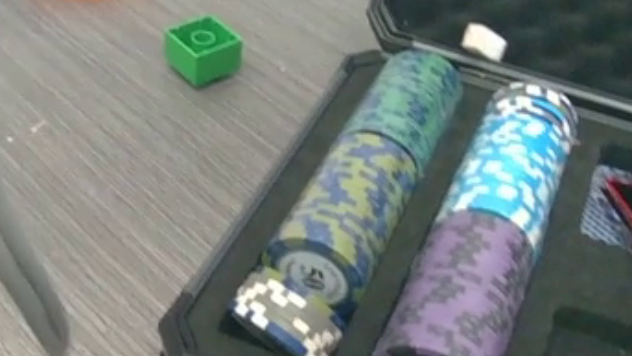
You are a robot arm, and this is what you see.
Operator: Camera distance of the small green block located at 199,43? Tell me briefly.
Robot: The small green block located at 199,43 is at a depth of 0.438 metres.
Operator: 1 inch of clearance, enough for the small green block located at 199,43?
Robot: no
